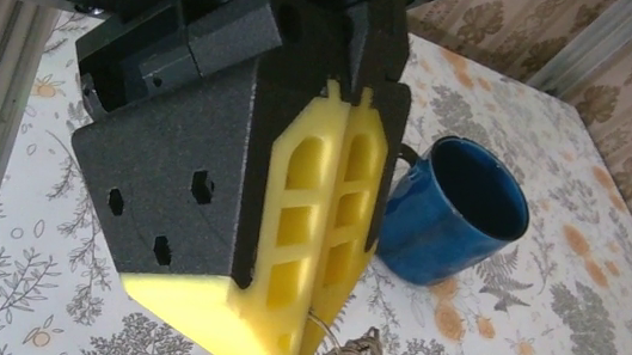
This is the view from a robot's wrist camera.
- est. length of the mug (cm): 11.5
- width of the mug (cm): 7.9
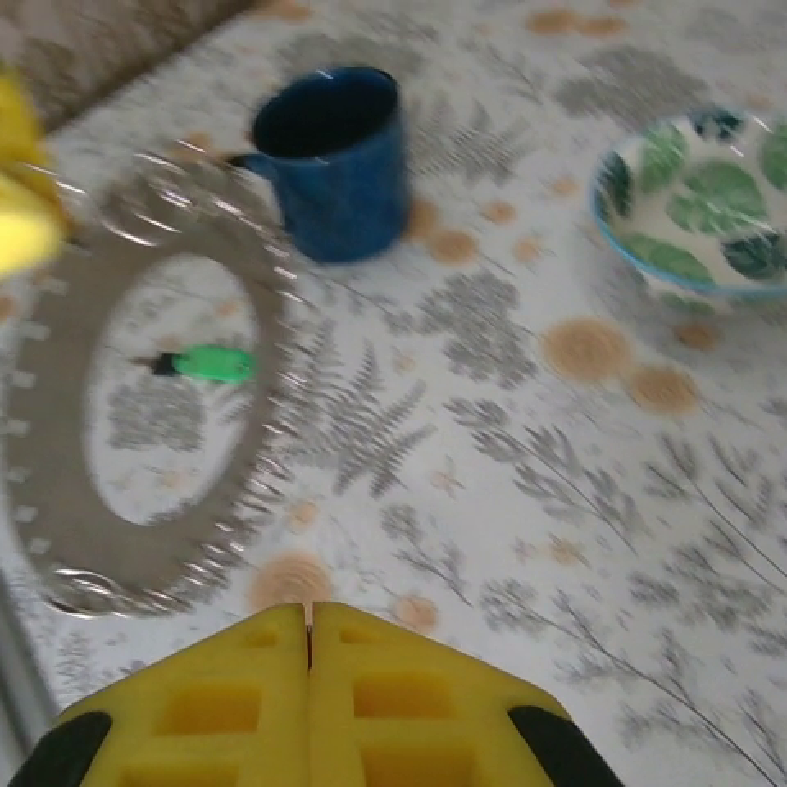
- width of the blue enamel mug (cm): 8.6
